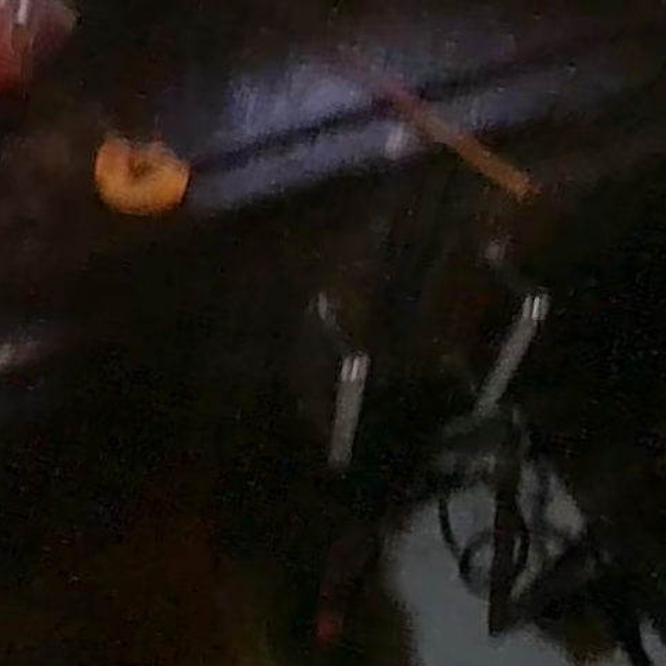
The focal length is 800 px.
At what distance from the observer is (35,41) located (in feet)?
2.357

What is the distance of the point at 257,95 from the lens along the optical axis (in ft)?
2.420

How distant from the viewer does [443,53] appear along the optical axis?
78.7 cm

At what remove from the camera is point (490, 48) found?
0.799m

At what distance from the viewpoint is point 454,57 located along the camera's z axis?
2.569 feet

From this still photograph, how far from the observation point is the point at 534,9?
82.0 centimetres

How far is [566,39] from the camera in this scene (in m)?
0.811

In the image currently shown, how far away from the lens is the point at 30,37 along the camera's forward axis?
2.342ft
